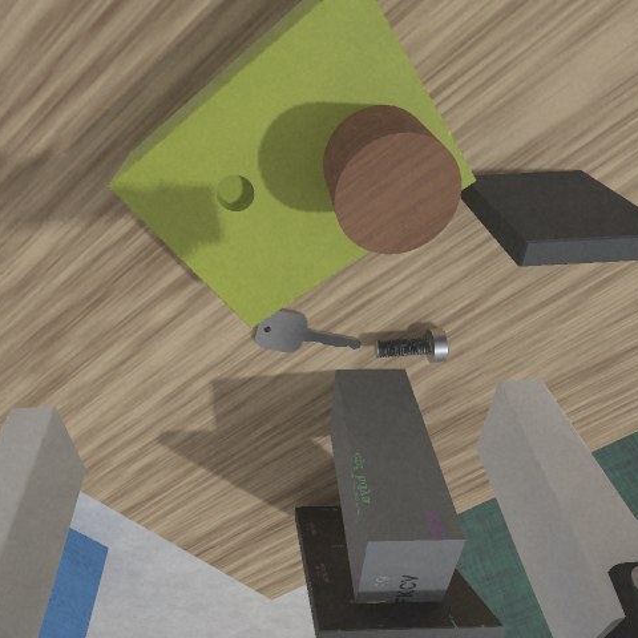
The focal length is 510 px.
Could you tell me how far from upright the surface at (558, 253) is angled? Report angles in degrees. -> 90
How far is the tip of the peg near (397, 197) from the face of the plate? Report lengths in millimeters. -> 36
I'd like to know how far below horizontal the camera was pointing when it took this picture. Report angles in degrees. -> 55
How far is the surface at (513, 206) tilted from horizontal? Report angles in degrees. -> 90
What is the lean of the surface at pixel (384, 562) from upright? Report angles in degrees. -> 90
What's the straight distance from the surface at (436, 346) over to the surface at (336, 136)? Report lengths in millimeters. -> 139
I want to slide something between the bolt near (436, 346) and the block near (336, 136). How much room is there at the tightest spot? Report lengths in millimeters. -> 68
